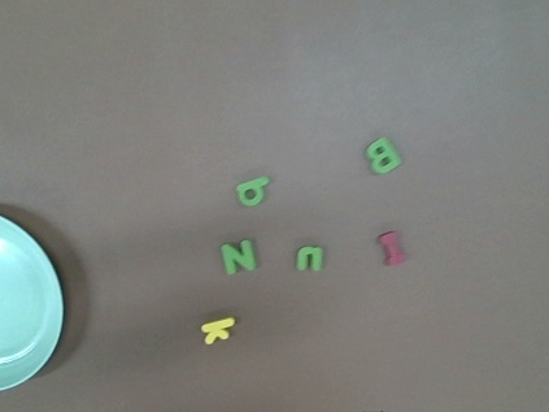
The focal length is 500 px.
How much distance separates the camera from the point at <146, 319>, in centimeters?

52

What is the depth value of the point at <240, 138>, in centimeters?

50

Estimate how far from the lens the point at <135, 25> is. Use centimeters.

49

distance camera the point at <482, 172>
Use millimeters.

495

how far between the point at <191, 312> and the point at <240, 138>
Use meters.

0.19

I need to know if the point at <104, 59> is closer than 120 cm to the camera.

Yes

